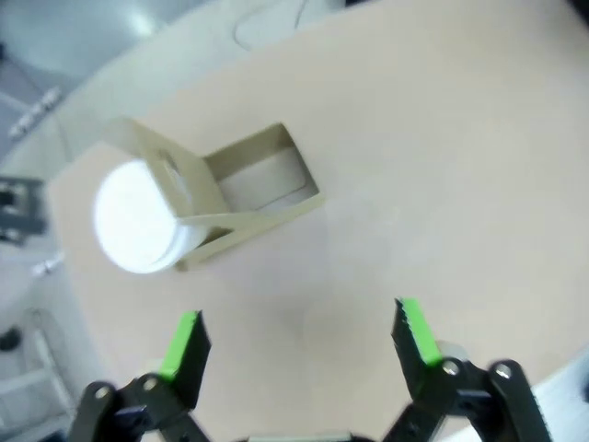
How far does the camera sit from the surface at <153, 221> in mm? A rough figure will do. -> 237 mm
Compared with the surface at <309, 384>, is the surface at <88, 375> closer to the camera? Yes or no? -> no
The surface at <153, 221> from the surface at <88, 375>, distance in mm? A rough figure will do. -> 1790 mm
